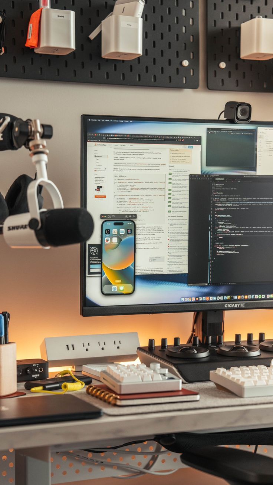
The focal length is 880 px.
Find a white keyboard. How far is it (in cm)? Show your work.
Location: (140, 379)
Edge pixels: (101, 376), (181, 380)
Span in the image = √((181 - 101)² + (380 - 376)²) = 80 px
Actual span ≈ 13.2 cm
Distance = focal length · actual span / span in the image = 880 · 13.2 / 80 = 145.2 cm
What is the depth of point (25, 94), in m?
1.848
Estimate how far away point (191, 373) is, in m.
1.565
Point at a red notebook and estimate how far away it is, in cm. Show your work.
Location: (140, 396)
Edge pixels: (86, 392), (199, 398)
Span in the image = √((199 - 86)² + (398 - 392)²) = 113 px
Actual span ≈ 18.1 cm
Distance = focal length · actual span / span in the image = 880 · 18.1 / 113 = 141.0 cm
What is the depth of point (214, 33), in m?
1.980
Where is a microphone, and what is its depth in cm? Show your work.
Location: (64, 227)
Edge pixels: (35, 231), (92, 222)
Span in the image = √((92 - 35)² + (231 - 222)²) = 58 px
Actual span ≈ 8.2 cm
Distance = focal length · actual span / span in the image = 880 · 8.2 / 58 = 124.4 cm
